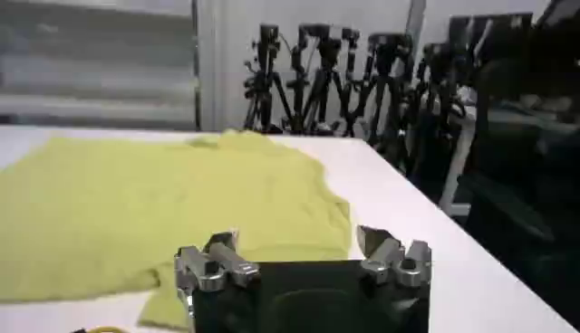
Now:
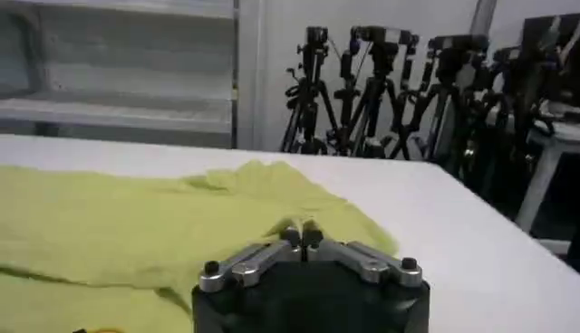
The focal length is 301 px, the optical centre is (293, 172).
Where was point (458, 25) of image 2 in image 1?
[396, 21]
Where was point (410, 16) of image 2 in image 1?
[354, 14]
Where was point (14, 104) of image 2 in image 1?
out of view
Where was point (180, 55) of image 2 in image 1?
[141, 49]
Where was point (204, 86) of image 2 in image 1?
[165, 78]
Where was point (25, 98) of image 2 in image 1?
out of view
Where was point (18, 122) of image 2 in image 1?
out of view
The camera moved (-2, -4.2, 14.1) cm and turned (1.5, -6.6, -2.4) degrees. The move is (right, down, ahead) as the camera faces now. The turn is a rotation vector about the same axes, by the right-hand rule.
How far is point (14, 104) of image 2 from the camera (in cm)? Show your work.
Match in image 1: out of view, so can't triangulate
Depth by eye ≈ 104.5 cm
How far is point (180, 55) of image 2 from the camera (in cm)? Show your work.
Match in image 1: (141, 49)
Lens distortion: small
Without the rotation = (141, 49) rotated by (-1.5, 6.6, 2.4) degrees = (188, 59)
Parallax in x = 188 − 180 = 8 px, too small to triangulate
Depth by eye ≈ 128.5 cm
